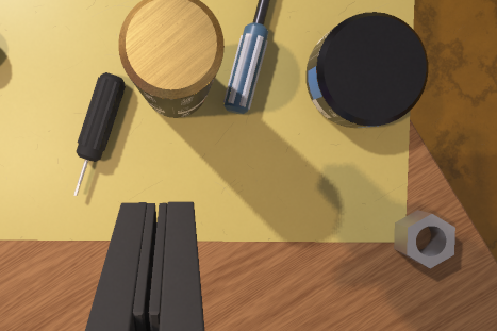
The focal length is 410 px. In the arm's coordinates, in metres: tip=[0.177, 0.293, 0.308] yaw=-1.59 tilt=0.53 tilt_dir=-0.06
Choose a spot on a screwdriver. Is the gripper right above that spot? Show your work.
Screwdriver: pixel (99, 120)
Spot straight below the gripper: (174, 177)
Gap right in the picture ≈ -0.056 m
Gap up in the picture ≈ 0.046 m
Picture right, in the arm's axes = (cos(yaw), sin(yaw)) = (cos(-1.59), sin(-1.59)) = (-0.019, -1.000)
Picture up, in the arm's axes = (-sin(yaw), cos(yaw)) = (1.000, -0.019)
Move = gap right * picture right + gap up * picture up = -0.056 * (-0.019, -1.000) + 0.046 * (1.000, -0.019) = (0.047, 0.055) m
Goal = tip + move = (0.177, 0.293) + (0.047, 0.055) = (0.224, 0.348) m
Distance to move = sqrt(0.047^2 + 0.055^2) = 0.072 m
Lined up (within 0.02 m)? 0.072 >= 0.02, so no
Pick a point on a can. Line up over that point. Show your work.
Can: pixel (171, 51)
Spot straight below the gripper: (174, 177)
Gap right in the picture ≈ 0.003 m
Gap up in the picture ≈ 0.071 m
Picture right, in the arm's axes = (cos(yaw), sin(yaw)) = (cos(-1.59), sin(-1.59)) = (-0.019, -1.000)
Picture up, in the arm's axes = (-sin(yaw), cos(yaw)) = (1.000, -0.019)
Move = gap right * picture right + gap up * picture up = 0.003 * (-0.019, -1.000) + 0.071 * (1.000, -0.019) = (0.071, -0.004) m
Goal = tip + move = (0.177, 0.293) + (0.071, -0.004) = (0.248, 0.289) m
Distance to move = sqrt(0.071^2 + (-0.004)^2) = 0.071 m
Lined up before moving (within 0.02 m)? 0.071 >= 0.02, so no
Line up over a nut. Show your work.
Nut: pixel (435, 245)
Spot straight below the gripper: (174, 177)
Gap right in the picture ≈ 0.214 m
Gap up in the picture ≈ -0.061 m
Picture right, in the arm's axes = (cos(yaw), sin(yaw)) = (cos(-1.59), sin(-1.59)) = (-0.019, -1.000)
Picture up, in the arm's axes = (-sin(yaw), cos(yaw)) = (1.000, -0.019)
Move = gap right * picture right + gap up * picture up = 0.214 * (-0.019, -1.000) + (-0.061) * (1.000, -0.019) = (-0.065, -0.213) m
Goal = tip + move = (0.177, 0.293) + (-0.065, -0.213) = (0.112, 0.080) m
Distance to move = sqrt((-0.065)^2 + (-0.213)^2) = 0.223 m
Lined up before moving (within 0.02 m)? 0.223 >= 0.02, so no
